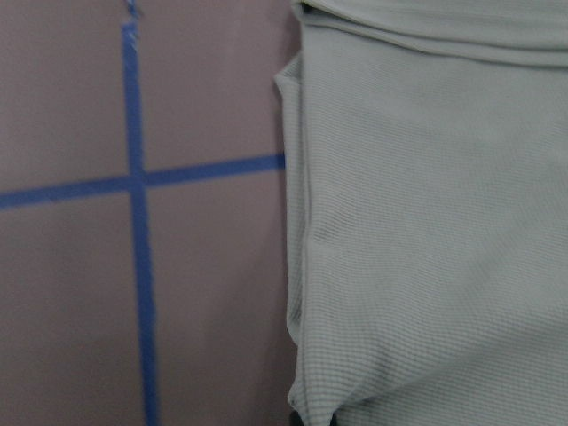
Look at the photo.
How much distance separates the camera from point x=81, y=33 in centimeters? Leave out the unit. 27.9
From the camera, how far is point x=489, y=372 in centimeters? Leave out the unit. 19.3
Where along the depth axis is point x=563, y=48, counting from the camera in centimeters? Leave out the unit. 26.8
